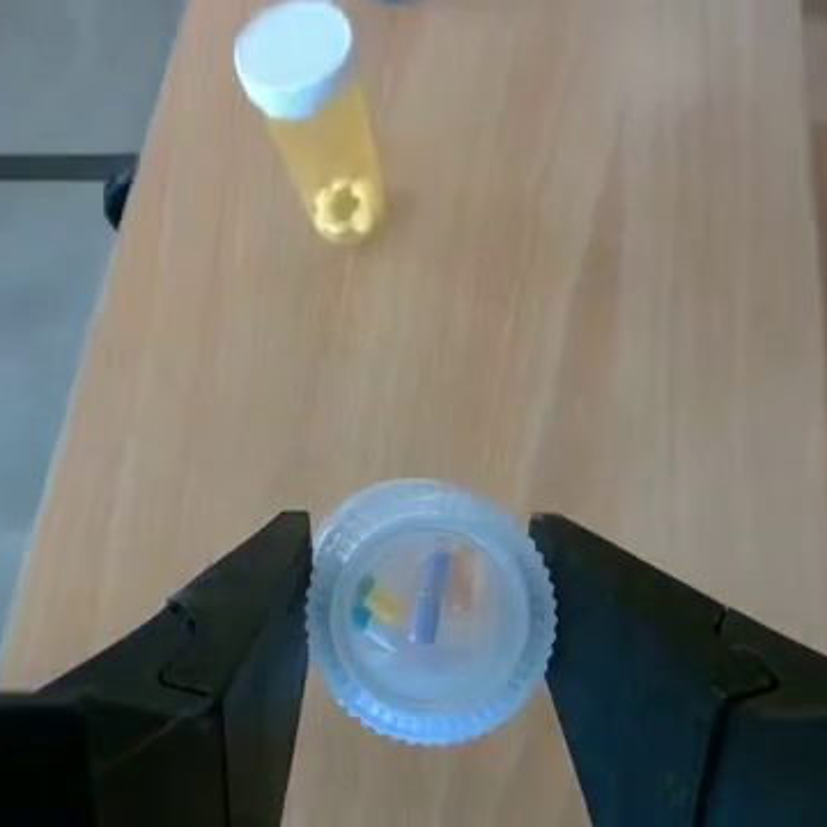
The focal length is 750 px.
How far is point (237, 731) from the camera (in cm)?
6.2
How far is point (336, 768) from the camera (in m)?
0.161
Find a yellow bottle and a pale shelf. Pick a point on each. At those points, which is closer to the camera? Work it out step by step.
Yellow bottle: at (311, 120), depth ≈ 16.2 cm
Pale shelf: at (614, 299), depth ≈ 18.5 cm
Comparison: 16.2 < 18.5
Closer to the camera: yellow bottle
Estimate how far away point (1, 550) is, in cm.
131.1
